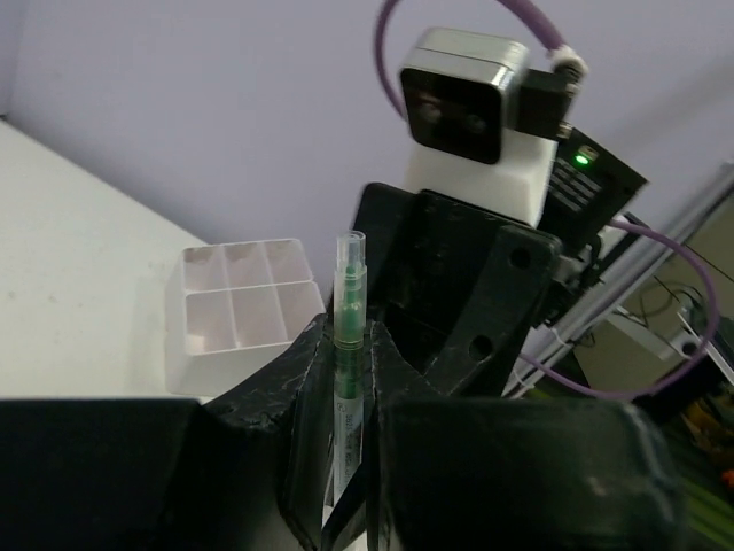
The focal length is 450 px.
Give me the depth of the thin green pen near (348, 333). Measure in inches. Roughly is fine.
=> 5 inches
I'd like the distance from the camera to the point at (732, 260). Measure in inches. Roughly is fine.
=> 80 inches
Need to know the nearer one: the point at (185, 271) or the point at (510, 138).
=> The point at (510, 138)
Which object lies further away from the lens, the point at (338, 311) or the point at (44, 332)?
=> The point at (44, 332)
